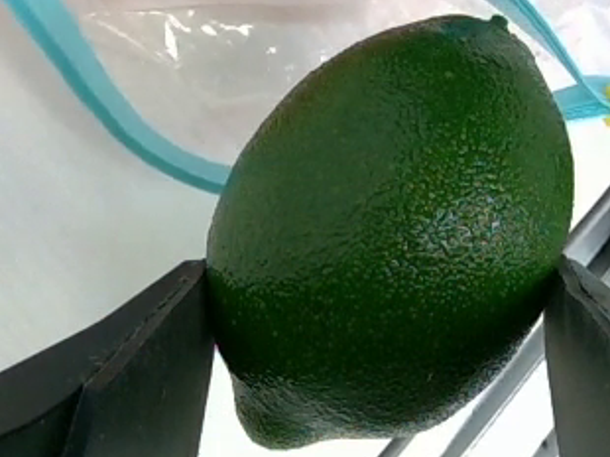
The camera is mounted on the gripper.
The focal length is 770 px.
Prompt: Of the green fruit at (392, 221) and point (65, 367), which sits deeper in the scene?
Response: the green fruit at (392, 221)

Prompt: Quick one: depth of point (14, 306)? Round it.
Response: 0.20 m

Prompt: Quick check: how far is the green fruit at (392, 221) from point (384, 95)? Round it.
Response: 0.02 m

